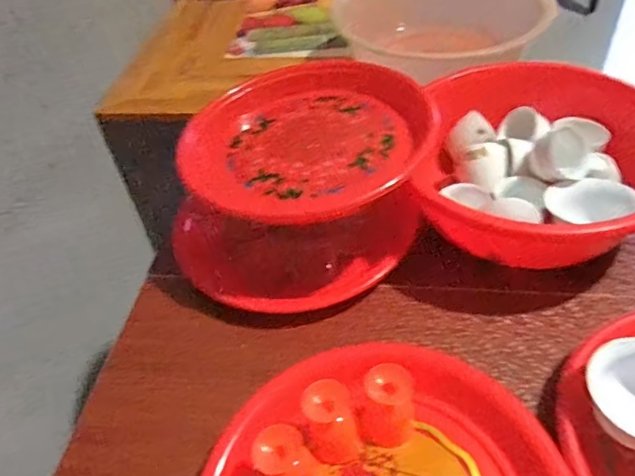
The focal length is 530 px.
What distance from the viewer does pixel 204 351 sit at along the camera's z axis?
0.502m

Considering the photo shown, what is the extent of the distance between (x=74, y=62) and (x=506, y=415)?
2.614 ft

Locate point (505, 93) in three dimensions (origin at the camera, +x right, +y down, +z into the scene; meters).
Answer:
(0.223, -0.171, 0.620)

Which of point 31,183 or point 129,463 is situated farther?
point 31,183

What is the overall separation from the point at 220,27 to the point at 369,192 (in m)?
0.705

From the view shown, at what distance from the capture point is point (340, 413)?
39.6cm

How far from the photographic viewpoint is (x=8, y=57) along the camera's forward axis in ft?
2.252

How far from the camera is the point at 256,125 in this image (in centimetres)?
58.3

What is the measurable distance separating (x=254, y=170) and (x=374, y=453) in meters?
0.280

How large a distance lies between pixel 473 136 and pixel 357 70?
0.515 feet

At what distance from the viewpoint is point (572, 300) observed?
0.490 meters

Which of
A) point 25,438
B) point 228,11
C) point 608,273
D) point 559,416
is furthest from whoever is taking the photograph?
point 228,11

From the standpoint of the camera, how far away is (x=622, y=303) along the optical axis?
47.8cm

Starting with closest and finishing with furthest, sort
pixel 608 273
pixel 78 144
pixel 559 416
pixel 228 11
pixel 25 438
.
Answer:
pixel 559 416, pixel 608 273, pixel 25 438, pixel 78 144, pixel 228 11

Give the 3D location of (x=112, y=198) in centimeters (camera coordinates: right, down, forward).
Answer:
(-36.2, -7.1, 93.1)

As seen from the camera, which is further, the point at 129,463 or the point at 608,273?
the point at 608,273

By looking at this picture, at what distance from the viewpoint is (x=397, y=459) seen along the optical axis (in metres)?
0.402

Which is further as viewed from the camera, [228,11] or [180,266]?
[228,11]

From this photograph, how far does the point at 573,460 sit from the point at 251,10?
0.998m

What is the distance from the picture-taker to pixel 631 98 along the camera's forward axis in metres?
0.534

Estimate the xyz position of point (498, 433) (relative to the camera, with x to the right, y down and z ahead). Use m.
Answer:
(0.137, 0.148, 0.399)

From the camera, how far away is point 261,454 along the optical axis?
0.361 meters

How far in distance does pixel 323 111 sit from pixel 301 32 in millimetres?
491
